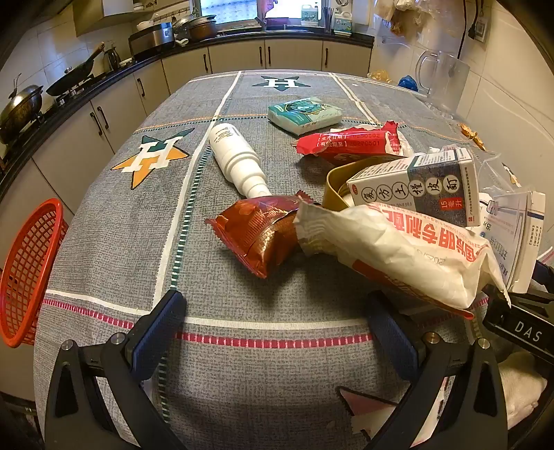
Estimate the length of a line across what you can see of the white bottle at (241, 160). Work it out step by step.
Actual size ≈ 2.9 cm
Edges: (221, 171), (256, 153)
Size in the image = √((256 - 221)² + (171 - 153)²) = 39 px
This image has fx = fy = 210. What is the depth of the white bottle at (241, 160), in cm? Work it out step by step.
Distance = focal length × actual size / size in the image = 210 × 2.9 / 39 = 15.6 cm
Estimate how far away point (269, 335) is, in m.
0.100
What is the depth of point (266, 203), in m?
0.104
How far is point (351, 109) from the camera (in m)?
0.258
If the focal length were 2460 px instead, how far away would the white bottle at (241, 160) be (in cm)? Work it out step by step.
Distance = focal length × actual size / size in the image = 2460 × 2.9 / 39 = 182.9 cm
